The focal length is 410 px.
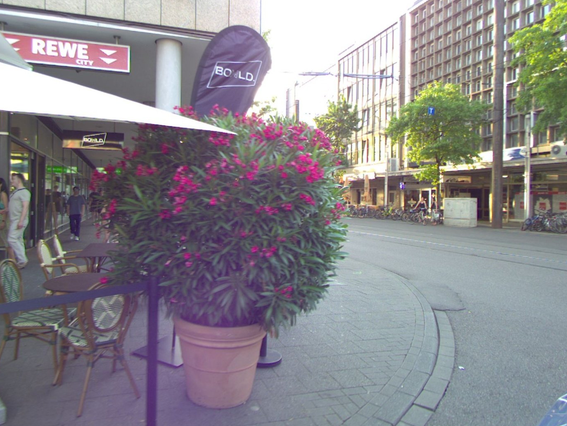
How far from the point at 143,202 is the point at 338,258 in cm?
853

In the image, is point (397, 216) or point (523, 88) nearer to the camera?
point (523, 88)

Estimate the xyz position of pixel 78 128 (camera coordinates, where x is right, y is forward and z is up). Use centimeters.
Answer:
(-763, 1447, 303)

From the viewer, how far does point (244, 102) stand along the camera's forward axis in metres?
3.99

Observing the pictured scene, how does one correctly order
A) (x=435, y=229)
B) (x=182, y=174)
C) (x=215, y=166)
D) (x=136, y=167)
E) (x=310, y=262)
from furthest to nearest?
(x=435, y=229) > (x=310, y=262) > (x=136, y=167) > (x=182, y=174) > (x=215, y=166)

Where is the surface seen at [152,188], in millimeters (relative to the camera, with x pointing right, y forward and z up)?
(-796, 2413, 140)

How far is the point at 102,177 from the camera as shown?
8.90 feet

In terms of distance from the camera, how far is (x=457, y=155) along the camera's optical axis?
25.4 meters

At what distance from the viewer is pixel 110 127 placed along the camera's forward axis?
14.4 meters

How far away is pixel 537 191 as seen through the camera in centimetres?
2690

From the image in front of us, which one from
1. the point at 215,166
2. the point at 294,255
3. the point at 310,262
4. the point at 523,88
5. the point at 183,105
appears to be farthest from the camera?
the point at 523,88

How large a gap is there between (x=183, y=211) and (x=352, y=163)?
145ft

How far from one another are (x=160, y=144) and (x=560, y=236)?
19644 mm

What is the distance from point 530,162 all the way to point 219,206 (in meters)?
24.8

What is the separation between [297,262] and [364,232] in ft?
35.5

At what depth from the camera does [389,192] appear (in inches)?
1359

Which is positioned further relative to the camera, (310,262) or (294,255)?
(294,255)

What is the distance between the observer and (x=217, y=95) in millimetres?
3927

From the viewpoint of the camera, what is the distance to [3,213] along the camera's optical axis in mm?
7221

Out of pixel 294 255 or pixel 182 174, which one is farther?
pixel 294 255

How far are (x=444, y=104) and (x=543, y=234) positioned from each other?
9.54m

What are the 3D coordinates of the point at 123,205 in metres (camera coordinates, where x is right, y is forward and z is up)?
(-0.96, 2.37, 0.04)

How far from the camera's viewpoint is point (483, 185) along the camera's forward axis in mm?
34062
